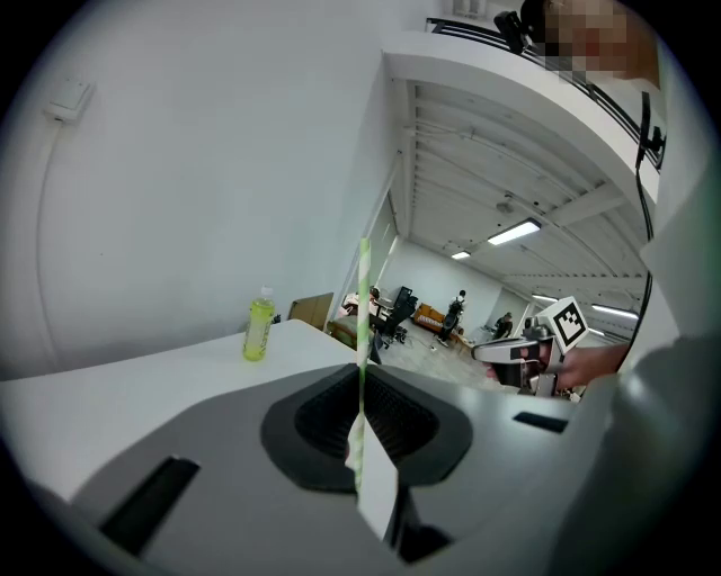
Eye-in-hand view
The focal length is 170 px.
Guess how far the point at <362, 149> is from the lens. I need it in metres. 0.939 metres
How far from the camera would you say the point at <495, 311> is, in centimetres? 449.0 centimetres
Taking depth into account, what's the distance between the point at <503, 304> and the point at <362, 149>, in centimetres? 581.8 centimetres
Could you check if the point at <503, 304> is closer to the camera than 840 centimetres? Yes
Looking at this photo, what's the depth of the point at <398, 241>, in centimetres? 503.5 centimetres
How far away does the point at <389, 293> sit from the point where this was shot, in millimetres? 5206 millimetres
